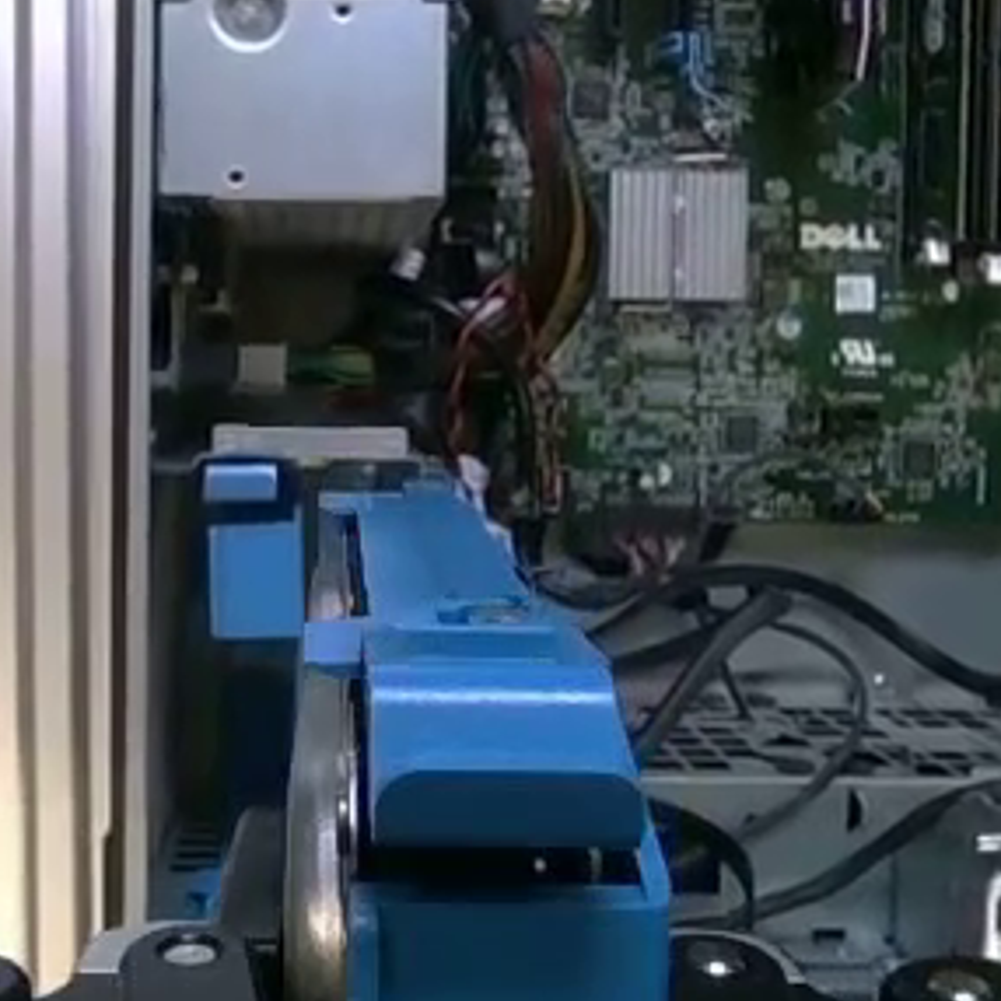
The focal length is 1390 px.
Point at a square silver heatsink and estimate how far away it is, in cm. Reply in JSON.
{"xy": [680, 239], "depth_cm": 44.1}
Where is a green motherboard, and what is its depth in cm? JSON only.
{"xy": [761, 8], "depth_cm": 44.4}
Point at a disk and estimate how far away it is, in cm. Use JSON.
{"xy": [477, 747], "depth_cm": 10.1}
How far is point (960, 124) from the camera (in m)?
0.42
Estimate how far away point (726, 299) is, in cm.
44.2
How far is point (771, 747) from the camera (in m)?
0.41
